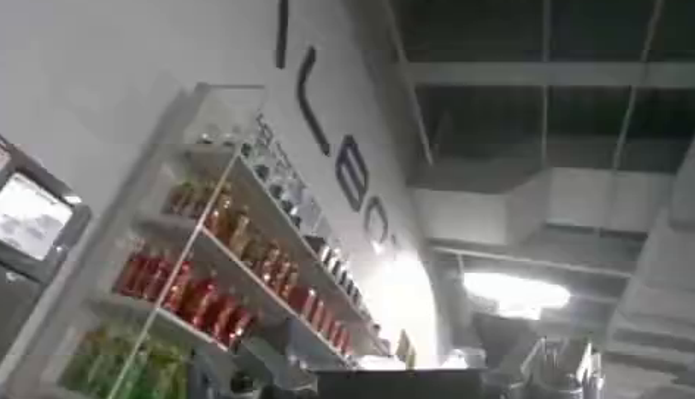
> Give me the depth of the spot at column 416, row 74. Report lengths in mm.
4457 millimetres
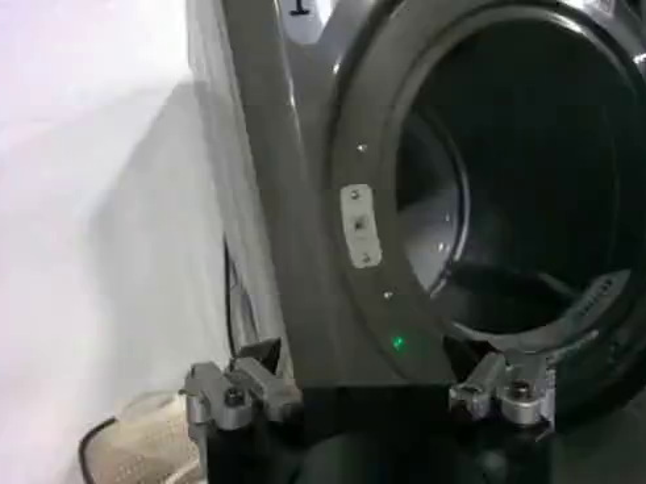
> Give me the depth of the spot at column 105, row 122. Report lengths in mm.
1061 millimetres
